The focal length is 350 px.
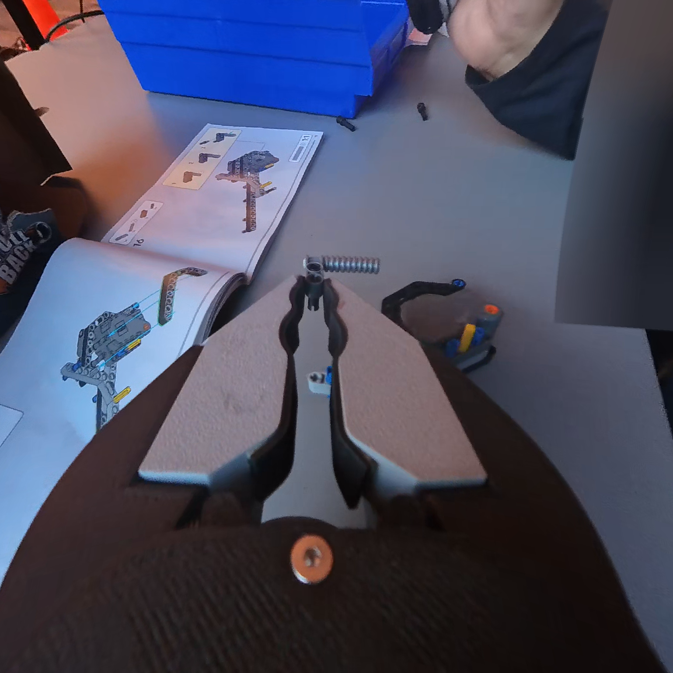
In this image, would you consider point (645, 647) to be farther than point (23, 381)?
No

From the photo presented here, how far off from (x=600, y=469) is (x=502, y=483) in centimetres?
15.1

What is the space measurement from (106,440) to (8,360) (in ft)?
0.654

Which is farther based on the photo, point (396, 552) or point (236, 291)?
point (236, 291)

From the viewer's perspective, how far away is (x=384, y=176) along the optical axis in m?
0.302

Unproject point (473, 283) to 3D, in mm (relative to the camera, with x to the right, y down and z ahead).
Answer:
(90, -36, 239)

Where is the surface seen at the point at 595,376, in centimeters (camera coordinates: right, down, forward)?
(14.2, 2.1, 20.5)

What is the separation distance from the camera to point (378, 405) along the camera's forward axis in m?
0.080

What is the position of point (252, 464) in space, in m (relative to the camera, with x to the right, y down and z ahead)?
(-0.016, 0.024, 0.068)

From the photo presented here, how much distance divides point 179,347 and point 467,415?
0.500 ft

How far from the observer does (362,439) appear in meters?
0.073

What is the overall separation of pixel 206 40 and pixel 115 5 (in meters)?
0.097

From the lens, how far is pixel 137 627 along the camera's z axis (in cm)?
4.5

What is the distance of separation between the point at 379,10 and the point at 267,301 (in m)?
0.503

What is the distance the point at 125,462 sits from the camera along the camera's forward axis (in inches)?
2.60

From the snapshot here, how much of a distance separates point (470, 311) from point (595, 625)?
0.151 metres

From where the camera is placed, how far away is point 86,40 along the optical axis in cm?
48.8

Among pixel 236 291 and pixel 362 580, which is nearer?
pixel 362 580

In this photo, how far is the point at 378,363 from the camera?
91mm

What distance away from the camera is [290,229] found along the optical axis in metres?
0.267

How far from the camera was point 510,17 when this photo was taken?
0.222 metres
